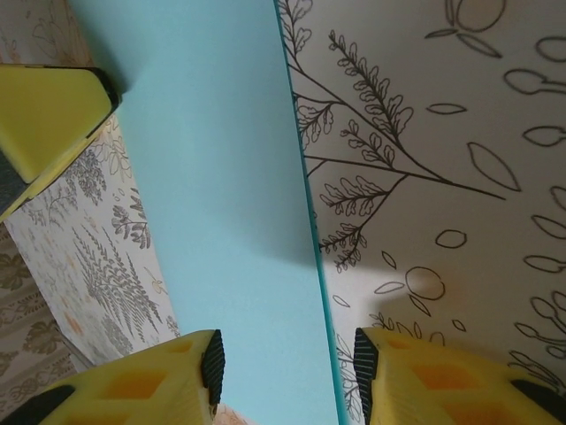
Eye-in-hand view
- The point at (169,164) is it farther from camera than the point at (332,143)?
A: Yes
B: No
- A
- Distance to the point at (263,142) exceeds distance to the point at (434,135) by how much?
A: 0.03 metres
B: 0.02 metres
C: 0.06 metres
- A
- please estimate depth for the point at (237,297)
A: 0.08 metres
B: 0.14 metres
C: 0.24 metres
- B
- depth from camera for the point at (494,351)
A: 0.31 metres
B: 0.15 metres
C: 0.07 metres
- C
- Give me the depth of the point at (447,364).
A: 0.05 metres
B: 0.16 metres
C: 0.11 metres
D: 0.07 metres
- D
